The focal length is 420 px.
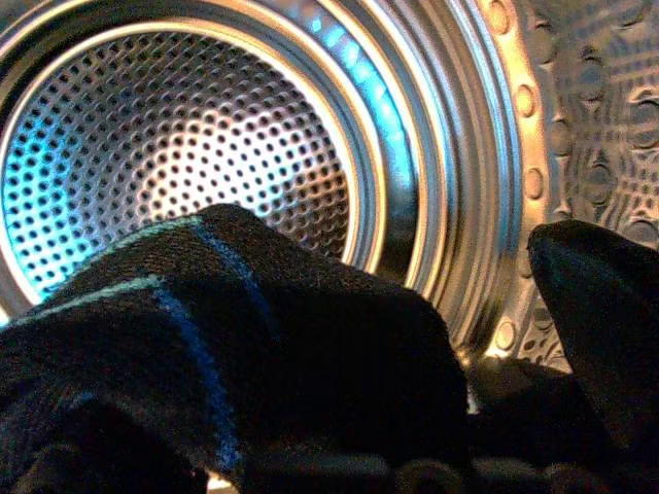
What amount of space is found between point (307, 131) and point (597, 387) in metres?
0.336

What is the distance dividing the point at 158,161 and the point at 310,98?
0.498ft

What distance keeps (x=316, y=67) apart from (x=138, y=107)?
0.165 m

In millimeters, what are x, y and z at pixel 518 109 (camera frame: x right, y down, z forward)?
(131, -92, 289)

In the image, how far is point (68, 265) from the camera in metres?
0.410

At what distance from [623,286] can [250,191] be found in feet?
1.143

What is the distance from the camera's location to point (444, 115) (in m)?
0.344

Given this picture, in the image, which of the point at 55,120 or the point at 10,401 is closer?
the point at 10,401

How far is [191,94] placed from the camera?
37.7 centimetres

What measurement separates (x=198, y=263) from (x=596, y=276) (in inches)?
3.15

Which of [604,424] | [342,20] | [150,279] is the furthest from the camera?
[342,20]

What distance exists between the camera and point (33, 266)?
0.395 metres

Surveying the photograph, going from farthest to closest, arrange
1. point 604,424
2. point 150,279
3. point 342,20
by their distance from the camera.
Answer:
point 342,20
point 604,424
point 150,279

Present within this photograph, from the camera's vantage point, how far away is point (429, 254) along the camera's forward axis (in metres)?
0.375

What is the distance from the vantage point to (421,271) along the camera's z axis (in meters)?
0.380

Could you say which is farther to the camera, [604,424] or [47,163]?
[47,163]

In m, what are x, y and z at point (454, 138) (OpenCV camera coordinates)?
(0.103, -0.086, 0.345)

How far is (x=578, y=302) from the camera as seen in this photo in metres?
0.093

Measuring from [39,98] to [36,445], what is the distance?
396 millimetres

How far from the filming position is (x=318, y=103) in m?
0.376

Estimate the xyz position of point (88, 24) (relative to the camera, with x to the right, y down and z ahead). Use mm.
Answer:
(-202, -182, 346)

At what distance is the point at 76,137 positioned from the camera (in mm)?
373

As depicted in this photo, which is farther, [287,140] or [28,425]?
[287,140]
